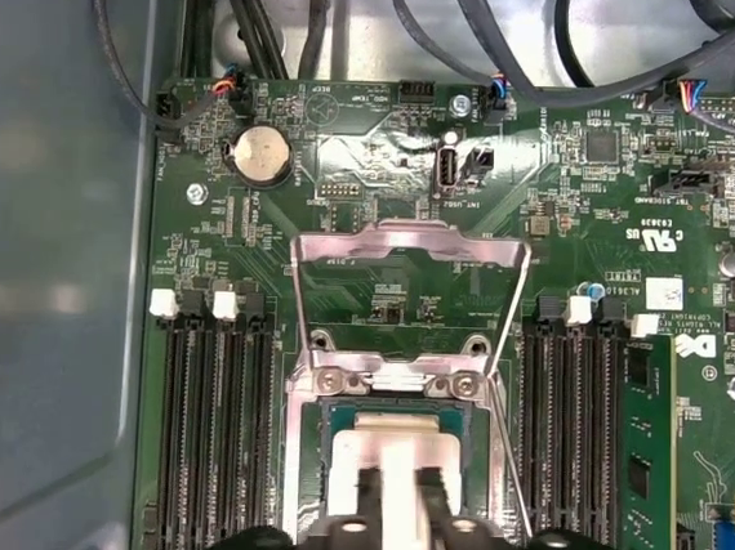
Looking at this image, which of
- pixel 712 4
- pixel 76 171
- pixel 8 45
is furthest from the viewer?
pixel 712 4

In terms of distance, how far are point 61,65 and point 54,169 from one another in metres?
0.028

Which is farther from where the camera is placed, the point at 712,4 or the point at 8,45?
the point at 712,4

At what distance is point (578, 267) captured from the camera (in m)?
0.182

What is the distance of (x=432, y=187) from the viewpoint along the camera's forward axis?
18.4 cm

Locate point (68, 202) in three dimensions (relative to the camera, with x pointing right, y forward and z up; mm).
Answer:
(-83, 140, 20)

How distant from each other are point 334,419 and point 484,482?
55mm

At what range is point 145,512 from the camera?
0.175 metres

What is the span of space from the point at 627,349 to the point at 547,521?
0.064 metres

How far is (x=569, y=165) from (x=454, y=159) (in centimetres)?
4.6

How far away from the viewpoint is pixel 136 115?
17.7cm

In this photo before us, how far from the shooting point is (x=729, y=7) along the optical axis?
0.668 feet

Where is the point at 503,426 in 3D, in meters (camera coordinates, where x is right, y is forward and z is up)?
(0.047, 0.175, -0.052)

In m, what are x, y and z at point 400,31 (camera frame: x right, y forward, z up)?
(0.013, 0.204, 0.097)

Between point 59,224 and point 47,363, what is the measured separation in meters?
0.037

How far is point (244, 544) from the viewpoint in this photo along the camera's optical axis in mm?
96

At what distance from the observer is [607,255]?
0.182 m

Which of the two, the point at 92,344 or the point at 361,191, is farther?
the point at 361,191

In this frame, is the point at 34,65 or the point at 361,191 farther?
the point at 361,191

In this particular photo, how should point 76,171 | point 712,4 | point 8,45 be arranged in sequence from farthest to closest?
point 712,4 > point 76,171 > point 8,45

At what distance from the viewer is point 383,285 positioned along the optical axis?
0.598 feet

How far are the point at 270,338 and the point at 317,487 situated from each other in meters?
0.054

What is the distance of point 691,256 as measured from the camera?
0.182 meters
